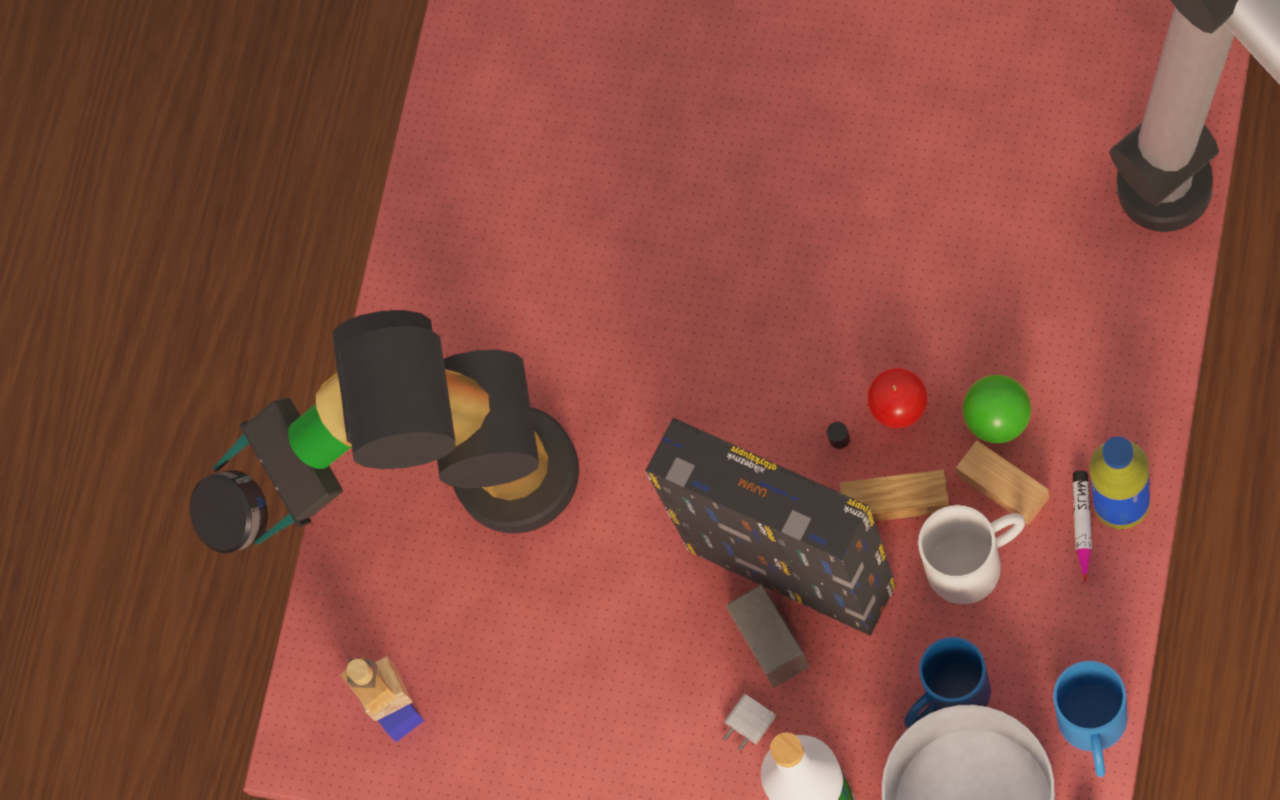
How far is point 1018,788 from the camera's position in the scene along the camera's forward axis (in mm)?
3336

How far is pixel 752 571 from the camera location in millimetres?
3402

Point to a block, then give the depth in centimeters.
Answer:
(1002,482), 340.9 centimeters

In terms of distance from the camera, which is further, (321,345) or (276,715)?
(321,345)

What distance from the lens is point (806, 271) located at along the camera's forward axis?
3.551 m

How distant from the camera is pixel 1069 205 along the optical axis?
3527 millimetres

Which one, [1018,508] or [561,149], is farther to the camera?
[561,149]

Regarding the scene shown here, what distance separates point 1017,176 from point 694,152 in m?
0.354

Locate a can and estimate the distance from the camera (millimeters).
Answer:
[228,511], 3465 millimeters

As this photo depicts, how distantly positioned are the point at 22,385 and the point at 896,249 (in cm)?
163.2

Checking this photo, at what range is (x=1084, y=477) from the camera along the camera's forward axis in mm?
3415

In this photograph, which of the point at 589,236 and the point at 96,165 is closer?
the point at 589,236

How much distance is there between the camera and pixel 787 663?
3359 millimetres

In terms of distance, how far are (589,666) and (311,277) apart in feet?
4.469

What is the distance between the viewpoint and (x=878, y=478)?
135.29 inches

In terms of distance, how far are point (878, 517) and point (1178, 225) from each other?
0.446 m

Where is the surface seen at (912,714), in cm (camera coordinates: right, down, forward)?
(27.3, 31.5, 330.3)

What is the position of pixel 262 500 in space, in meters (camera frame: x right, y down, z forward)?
(-0.398, 0.106, 3.471)

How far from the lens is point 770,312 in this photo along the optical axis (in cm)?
354.3
